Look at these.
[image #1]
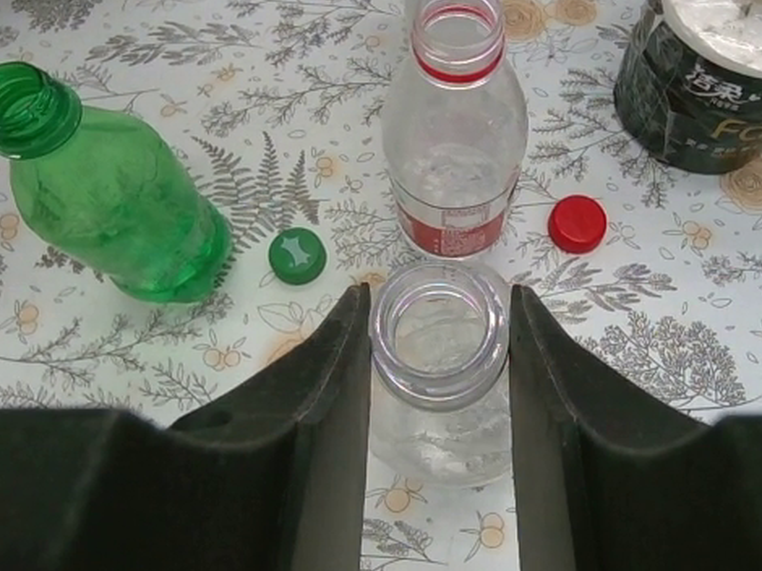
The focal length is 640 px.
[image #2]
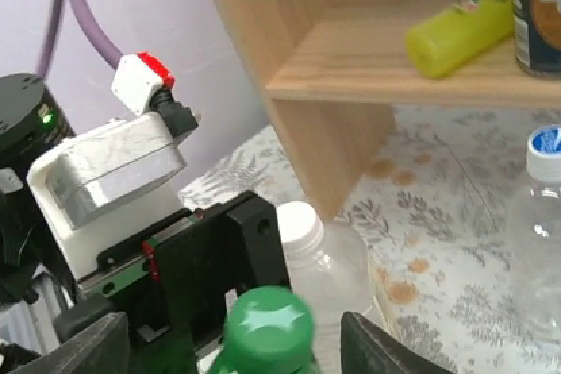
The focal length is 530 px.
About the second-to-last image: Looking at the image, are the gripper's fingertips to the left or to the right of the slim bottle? right
